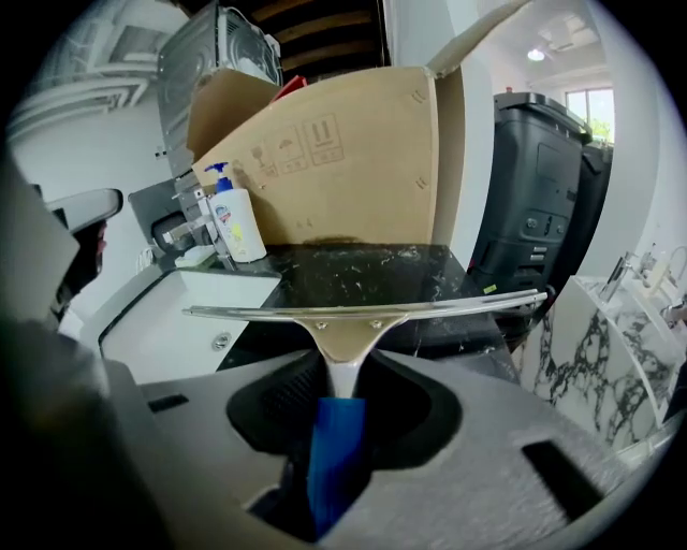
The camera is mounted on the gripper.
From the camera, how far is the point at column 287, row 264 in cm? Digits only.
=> 28.8
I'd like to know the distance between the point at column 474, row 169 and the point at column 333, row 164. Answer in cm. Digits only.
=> 41.4
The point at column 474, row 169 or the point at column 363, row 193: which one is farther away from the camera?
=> point at column 474, row 169
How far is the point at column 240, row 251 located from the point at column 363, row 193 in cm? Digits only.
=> 26.1
